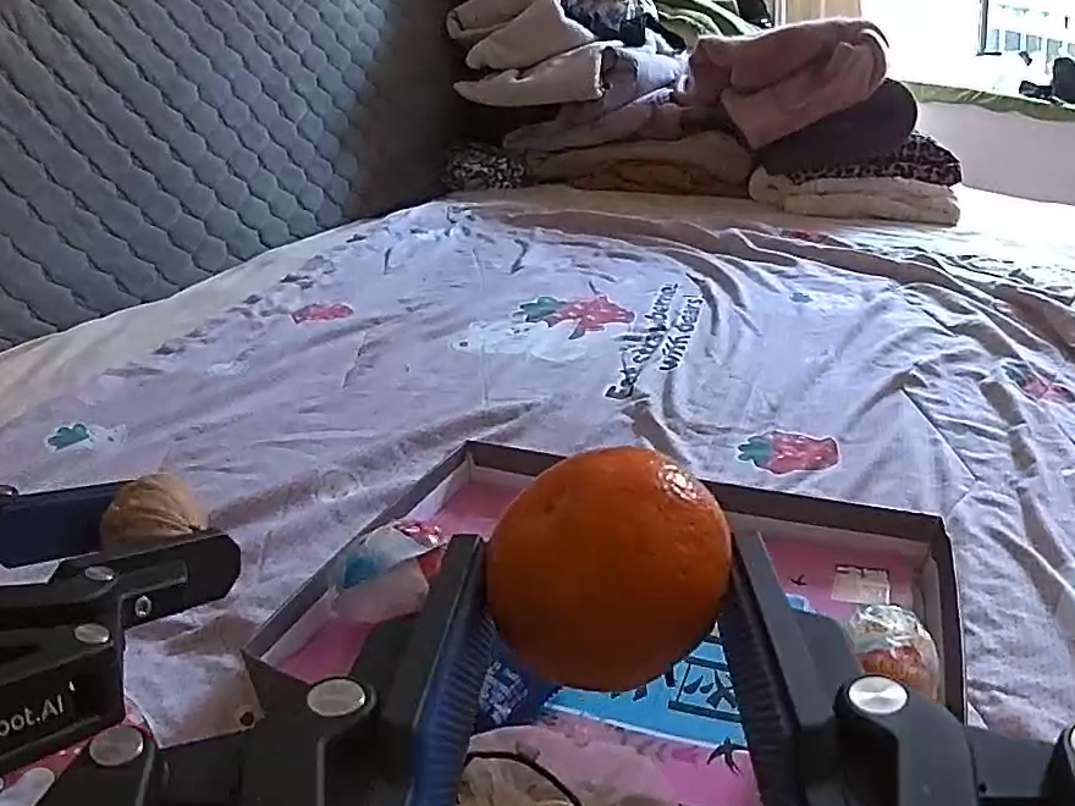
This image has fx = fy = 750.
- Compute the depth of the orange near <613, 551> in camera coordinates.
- approx. 9.9 centimeters
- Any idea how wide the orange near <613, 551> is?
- approx. 3.6 centimeters
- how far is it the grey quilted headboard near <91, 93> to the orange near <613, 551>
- approx. 93.6 centimeters
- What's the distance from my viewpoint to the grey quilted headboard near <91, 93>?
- approx. 70.3 centimeters
